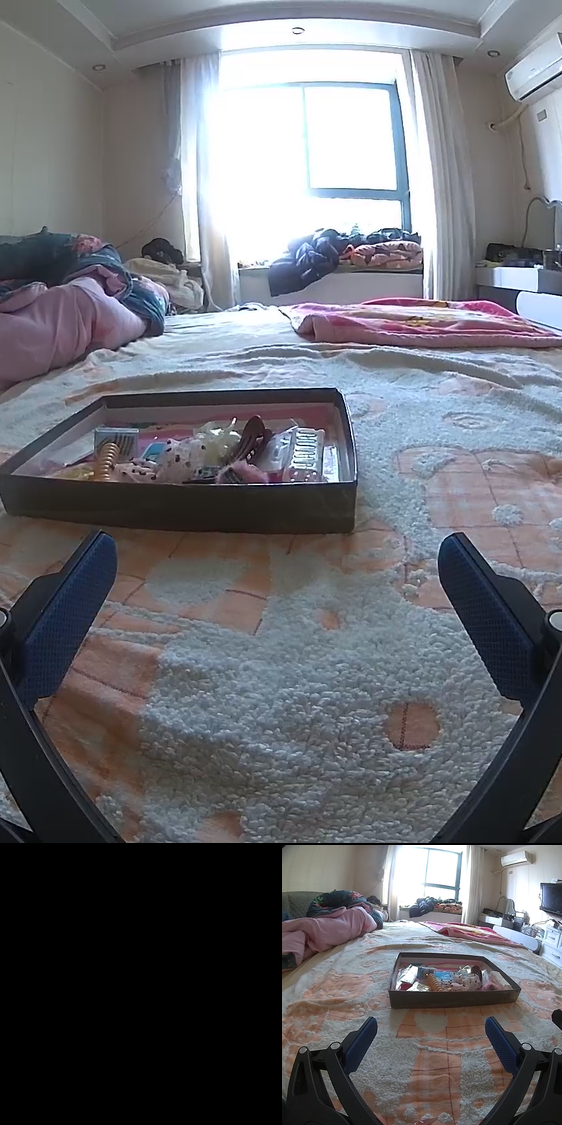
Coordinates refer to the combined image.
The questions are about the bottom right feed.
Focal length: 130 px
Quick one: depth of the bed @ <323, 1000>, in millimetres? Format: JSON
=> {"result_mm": 228}
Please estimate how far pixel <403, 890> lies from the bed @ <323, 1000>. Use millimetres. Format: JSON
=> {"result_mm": 3272}
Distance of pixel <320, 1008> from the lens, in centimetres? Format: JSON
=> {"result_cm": 21.5}
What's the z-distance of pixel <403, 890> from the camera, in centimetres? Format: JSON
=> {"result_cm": 256.5}
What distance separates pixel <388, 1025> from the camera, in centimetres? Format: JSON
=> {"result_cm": 20.4}
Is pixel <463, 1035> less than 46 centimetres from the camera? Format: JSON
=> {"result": true}
